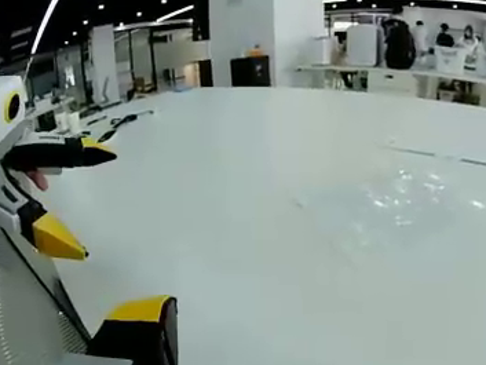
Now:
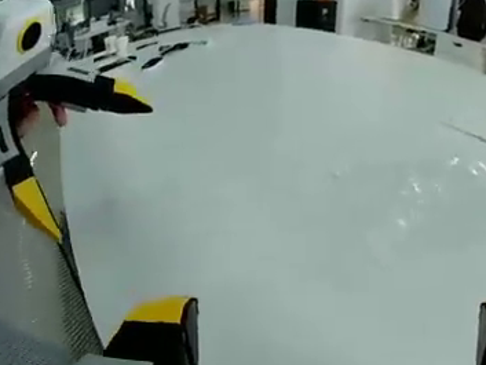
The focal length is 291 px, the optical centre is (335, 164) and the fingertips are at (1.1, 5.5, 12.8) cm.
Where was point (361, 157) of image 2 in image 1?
[319, 187]
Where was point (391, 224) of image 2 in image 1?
[358, 238]
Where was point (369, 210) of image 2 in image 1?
[337, 227]
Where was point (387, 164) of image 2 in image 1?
[343, 187]
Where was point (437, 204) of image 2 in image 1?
[398, 214]
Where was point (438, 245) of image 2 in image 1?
[406, 245]
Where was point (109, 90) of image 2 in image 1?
[79, 147]
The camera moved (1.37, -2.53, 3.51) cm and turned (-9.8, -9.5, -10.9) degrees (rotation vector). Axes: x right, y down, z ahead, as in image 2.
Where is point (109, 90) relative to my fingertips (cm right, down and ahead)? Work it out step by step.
Same point in image 1: (79, 147)
Lens distortion: too large to triangulate
Depth by eye ≈ 20.6 cm
Right of the camera ≈ -21.2 cm
Down from the camera ≈ -7.0 cm
From the fingertips = (right, down, depth) − fingertips = (-21.2, -7.0, 20.6) − (1.1, 5.5, 12.8) = (-22.3, -12.5, 7.8) cm
Would closing now pinch that exact spot? no
